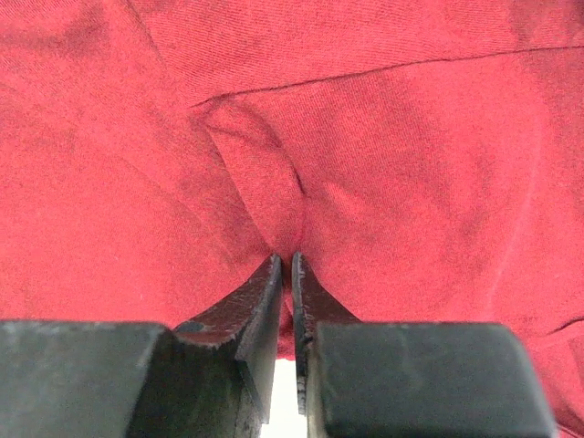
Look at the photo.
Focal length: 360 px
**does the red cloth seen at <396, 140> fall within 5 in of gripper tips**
Yes

